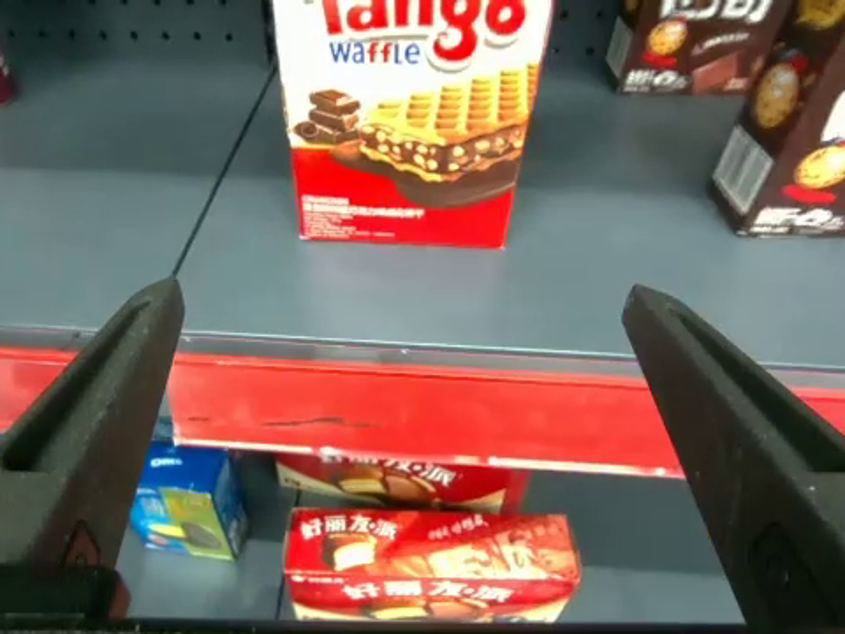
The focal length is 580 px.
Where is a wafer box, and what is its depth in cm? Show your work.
Location: (405, 124)
Endpoints: (287, 125), (530, 125)
Size in pixels = 530 - 287 = 243 px
Physical size ≈ 9.6 cm
Depth = focal length × physical size / size in pixels = 580 × 9.6 / 243 = 22.9 cm
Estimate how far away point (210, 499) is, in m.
0.506
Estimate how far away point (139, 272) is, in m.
0.264
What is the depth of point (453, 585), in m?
0.469
